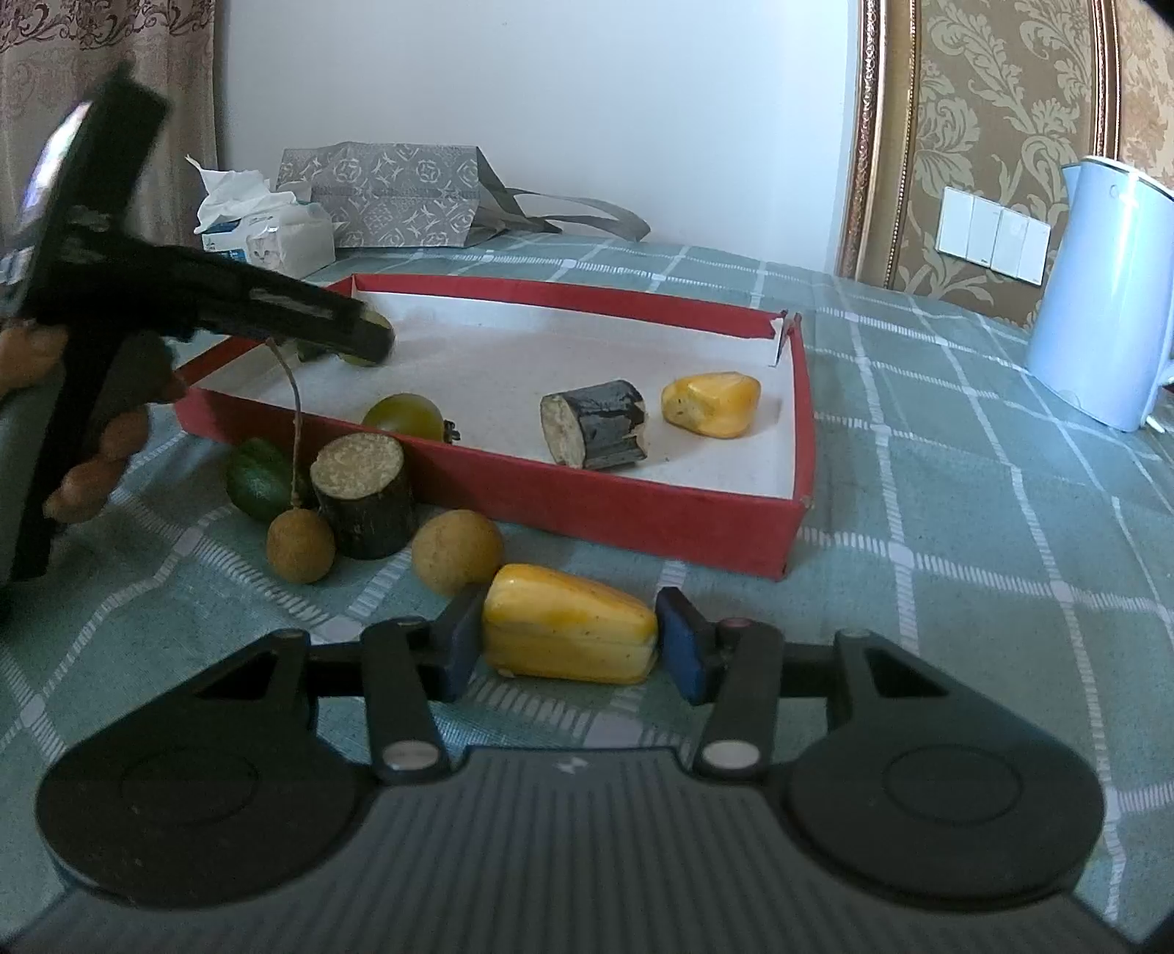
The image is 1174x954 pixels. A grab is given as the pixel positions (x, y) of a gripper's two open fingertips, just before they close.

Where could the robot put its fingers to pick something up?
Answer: [[644, 402], [768, 419]]

